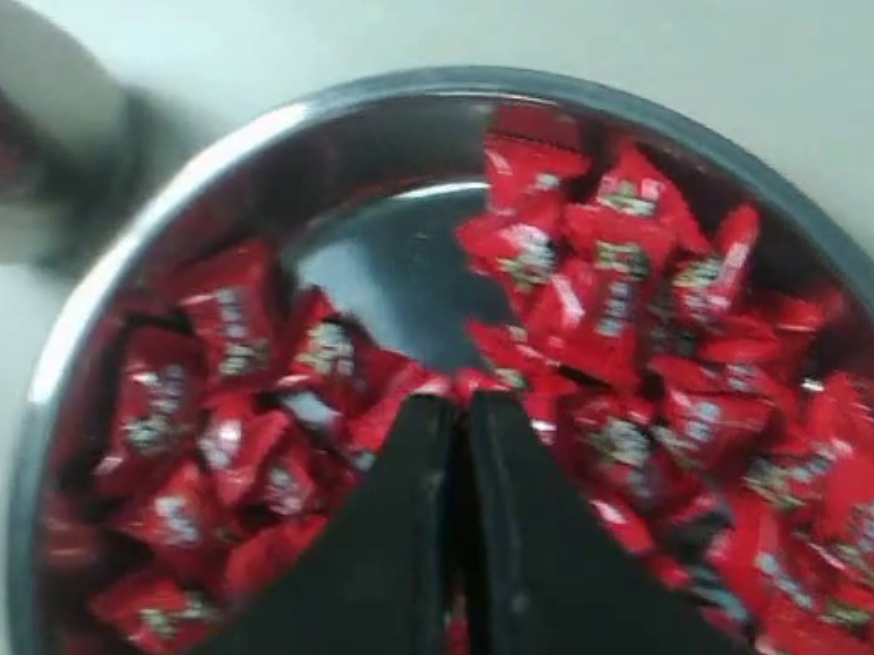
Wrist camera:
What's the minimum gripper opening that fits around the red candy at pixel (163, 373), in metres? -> ~0.021 metres
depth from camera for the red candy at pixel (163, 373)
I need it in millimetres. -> ~243 millimetres
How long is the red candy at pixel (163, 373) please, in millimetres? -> ~41 millimetres
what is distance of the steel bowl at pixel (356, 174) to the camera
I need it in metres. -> ~0.253 metres
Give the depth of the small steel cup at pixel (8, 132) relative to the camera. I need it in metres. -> ~0.214 metres
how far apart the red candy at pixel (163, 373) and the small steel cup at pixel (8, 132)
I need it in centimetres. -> ~7.4 centimetres
